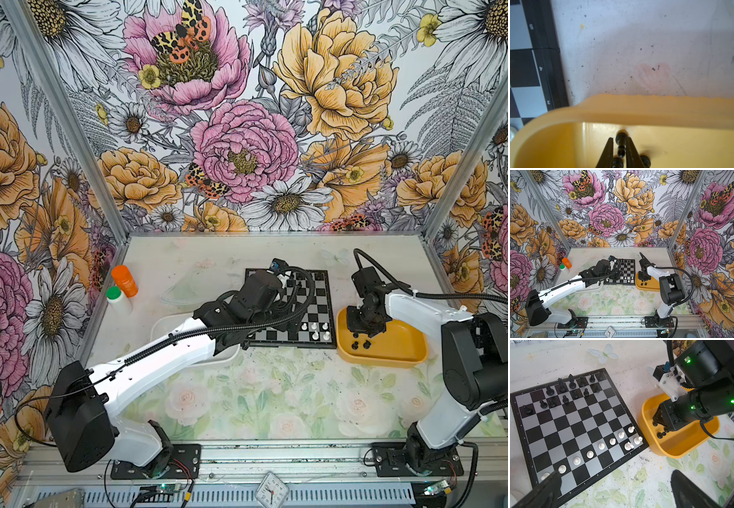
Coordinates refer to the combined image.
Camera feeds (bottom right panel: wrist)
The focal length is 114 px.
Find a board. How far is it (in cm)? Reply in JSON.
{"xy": [571, 427], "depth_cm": 29.8}
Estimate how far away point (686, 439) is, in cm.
37.3
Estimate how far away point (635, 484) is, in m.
0.293
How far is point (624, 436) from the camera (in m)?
0.319
